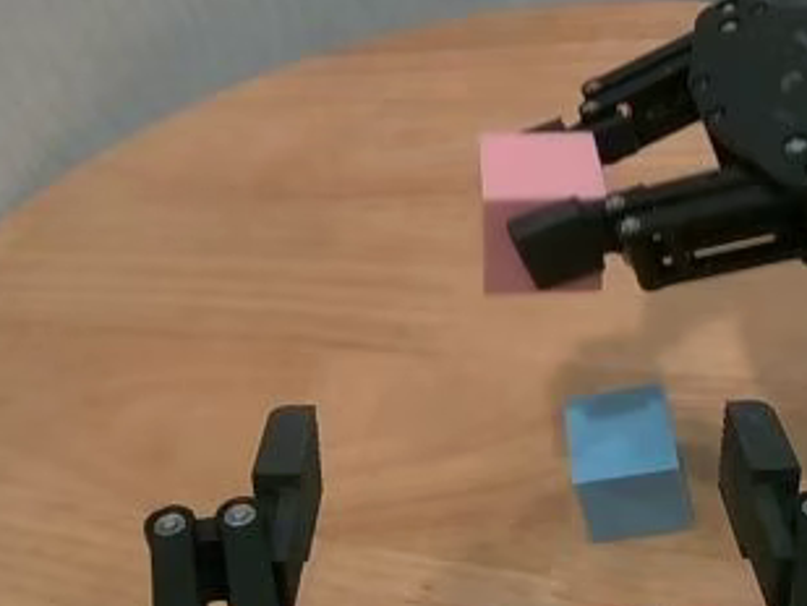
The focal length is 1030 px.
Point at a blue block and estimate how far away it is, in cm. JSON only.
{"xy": [620, 442], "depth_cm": 28.8}
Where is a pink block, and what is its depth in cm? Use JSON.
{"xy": [528, 171], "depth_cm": 25.3}
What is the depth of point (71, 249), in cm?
48.0
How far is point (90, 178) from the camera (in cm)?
52.3
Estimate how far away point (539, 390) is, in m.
0.347
